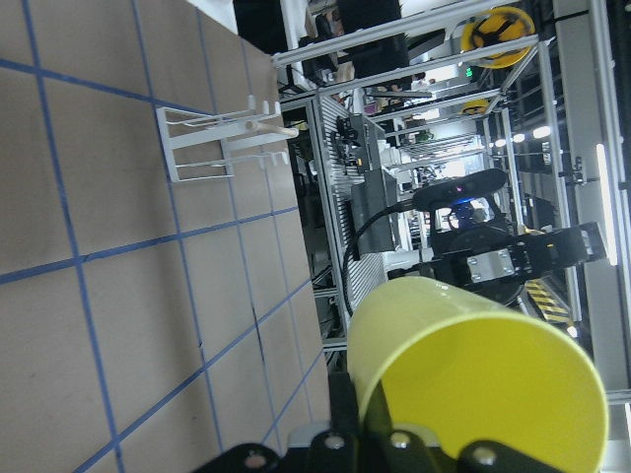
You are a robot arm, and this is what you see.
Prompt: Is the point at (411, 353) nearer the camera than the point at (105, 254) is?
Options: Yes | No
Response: Yes

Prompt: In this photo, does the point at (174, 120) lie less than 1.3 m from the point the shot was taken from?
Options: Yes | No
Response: Yes

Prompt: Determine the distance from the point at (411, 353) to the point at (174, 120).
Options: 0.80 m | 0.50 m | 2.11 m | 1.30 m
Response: 0.80 m

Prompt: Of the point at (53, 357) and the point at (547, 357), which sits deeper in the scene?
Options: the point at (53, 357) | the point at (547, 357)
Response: the point at (53, 357)

